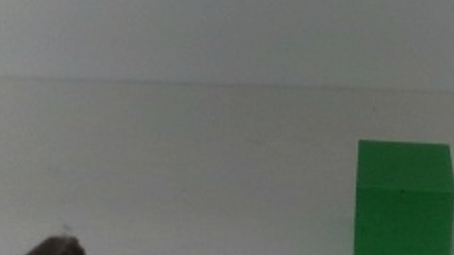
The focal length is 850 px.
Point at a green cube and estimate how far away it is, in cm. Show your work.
Location: (404, 176)
Opposite edges: (357, 204), (453, 209)
Apparent span = √((453 − 357)² + (209 − 204)²) = 96 px
Real span ≈ 4.8 cm
Distance = focal length × real span / apparent span = 850 × 4.8 / 96 = 42.5 cm
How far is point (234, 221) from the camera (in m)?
0.481
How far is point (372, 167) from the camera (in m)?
0.451
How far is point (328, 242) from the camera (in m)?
0.463
